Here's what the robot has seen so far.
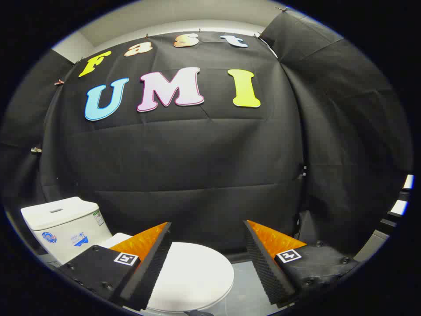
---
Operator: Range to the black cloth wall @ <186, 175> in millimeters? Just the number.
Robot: 701
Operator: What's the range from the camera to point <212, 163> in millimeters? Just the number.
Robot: 719
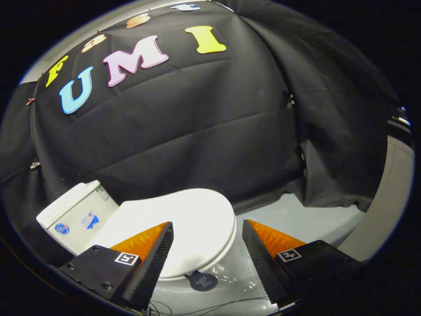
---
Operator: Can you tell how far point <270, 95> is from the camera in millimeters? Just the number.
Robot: 728
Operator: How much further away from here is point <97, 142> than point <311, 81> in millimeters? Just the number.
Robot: 108
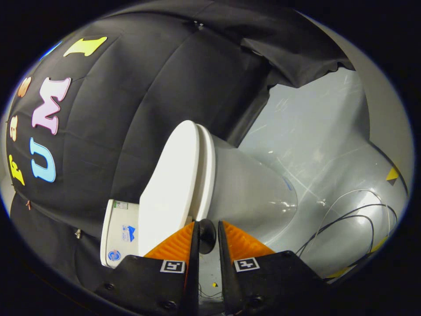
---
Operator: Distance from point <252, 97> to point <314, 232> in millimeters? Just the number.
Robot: 962
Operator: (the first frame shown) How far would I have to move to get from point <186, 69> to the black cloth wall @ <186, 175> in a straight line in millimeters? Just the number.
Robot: 739
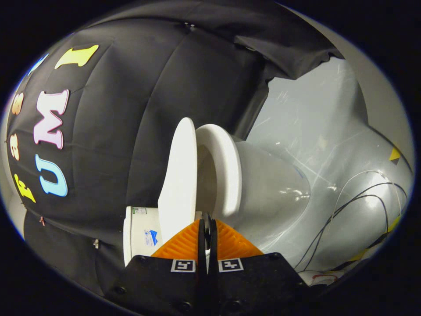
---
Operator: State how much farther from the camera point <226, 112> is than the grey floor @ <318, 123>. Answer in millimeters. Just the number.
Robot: 395
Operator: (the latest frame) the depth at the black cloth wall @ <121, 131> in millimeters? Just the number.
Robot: 608
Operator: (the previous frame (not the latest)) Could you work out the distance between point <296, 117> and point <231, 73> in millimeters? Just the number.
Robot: 509
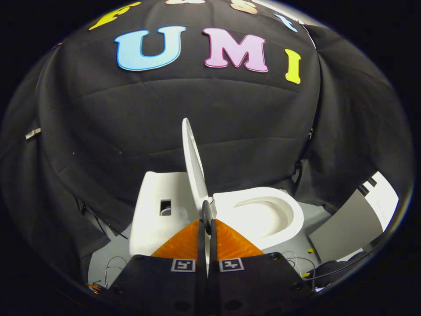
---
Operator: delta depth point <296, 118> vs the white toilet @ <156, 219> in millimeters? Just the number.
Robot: 507
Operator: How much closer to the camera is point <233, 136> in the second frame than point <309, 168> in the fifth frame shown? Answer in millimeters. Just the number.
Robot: 356
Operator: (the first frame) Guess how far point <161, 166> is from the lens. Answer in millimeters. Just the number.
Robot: 683
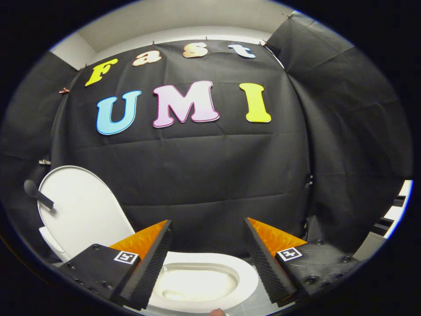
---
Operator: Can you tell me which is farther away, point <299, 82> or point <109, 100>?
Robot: point <299, 82>
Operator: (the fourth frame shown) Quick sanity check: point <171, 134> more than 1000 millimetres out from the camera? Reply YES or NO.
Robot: NO.
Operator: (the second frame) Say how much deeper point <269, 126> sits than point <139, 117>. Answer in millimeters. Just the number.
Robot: 148
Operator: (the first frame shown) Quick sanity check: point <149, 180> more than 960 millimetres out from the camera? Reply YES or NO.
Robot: NO.
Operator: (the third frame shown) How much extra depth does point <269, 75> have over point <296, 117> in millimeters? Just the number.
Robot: 189
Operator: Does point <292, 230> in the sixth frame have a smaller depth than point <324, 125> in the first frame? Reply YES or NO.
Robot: NO.
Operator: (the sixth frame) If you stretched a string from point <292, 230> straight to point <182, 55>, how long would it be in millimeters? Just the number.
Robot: 1680
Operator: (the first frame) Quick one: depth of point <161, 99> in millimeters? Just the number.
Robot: 677
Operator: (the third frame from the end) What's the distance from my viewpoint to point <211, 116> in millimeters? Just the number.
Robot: 822
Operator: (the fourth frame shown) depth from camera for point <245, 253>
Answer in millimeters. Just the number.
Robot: 74
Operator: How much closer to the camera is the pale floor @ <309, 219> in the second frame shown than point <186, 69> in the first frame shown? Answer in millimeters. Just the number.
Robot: 110
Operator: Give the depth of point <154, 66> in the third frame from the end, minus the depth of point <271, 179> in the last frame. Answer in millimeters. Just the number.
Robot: -223
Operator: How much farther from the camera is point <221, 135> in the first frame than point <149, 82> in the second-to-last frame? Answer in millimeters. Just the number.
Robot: 248
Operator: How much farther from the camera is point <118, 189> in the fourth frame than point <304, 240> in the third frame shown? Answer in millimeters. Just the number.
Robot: 403
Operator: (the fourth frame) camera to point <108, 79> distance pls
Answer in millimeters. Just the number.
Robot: 448
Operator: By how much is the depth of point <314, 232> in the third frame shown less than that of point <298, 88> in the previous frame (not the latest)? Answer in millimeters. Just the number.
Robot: 420
